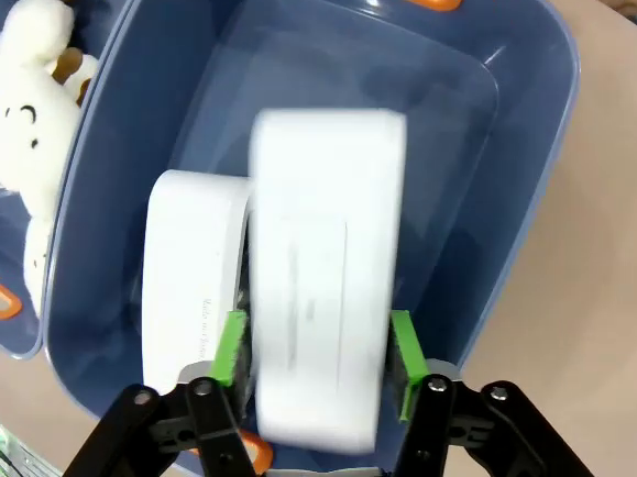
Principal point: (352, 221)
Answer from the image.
Operator: Give the 3D coordinates of the white rounded plastic digital clock relative to the camera origin, in centimeters, with the axis convention x forward, y right, z down.
Robot: [15.6, -1.1, 3.7]
